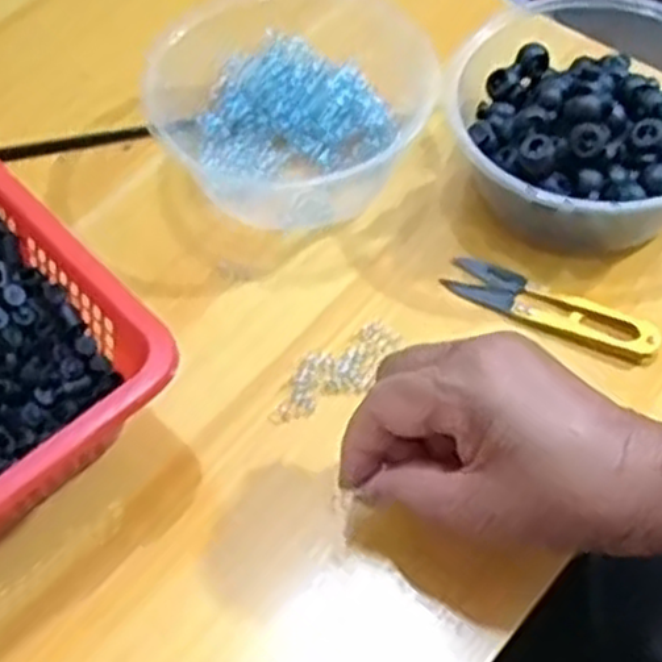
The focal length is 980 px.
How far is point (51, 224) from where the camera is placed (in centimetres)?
42.0

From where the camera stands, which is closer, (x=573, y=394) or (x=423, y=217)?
(x=573, y=394)

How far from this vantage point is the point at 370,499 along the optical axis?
0.387 meters

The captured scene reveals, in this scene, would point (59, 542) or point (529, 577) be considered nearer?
point (529, 577)

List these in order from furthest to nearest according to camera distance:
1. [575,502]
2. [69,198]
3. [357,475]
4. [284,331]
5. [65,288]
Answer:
1. [69,198]
2. [284,331]
3. [65,288]
4. [357,475]
5. [575,502]

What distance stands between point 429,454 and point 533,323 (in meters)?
0.113

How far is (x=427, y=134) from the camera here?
0.535 meters

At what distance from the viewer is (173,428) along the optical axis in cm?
44.4

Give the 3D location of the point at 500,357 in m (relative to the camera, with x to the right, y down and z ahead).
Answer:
(0.060, 0.009, 0.342)

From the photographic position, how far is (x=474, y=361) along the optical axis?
34.5 centimetres

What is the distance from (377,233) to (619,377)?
0.143m

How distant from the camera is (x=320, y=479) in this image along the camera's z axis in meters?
0.426

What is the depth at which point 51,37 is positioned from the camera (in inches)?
24.50

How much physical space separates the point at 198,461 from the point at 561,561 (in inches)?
6.66

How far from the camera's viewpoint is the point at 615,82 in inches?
19.21

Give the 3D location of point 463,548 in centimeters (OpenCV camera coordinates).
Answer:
(5.1, 8.4, 37.2)

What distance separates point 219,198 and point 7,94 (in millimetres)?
190

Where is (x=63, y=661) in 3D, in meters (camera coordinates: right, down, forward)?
(-0.107, 0.133, 0.387)

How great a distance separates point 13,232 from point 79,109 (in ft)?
0.742

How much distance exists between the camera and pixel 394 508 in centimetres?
38.0

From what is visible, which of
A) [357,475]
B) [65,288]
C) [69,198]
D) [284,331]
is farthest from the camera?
[69,198]

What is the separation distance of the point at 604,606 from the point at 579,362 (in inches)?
4.47

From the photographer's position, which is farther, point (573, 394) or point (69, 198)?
point (69, 198)
